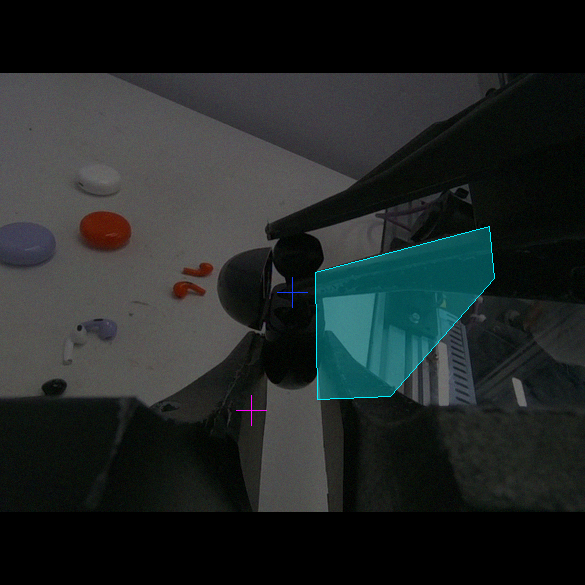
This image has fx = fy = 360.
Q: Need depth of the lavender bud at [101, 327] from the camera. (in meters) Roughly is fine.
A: The camera is 0.30 metres from the lavender bud at [101, 327].
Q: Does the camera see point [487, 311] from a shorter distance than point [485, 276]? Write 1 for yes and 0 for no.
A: 0
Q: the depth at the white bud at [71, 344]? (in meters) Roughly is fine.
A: Roughly 0.29 metres from the viewpoint.
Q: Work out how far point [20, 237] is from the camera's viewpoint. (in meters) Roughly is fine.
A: 0.33 metres from the camera.
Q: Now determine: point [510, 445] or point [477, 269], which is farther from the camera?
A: I'd go with point [477, 269].
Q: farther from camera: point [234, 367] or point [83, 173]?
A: The farther one is point [83, 173].
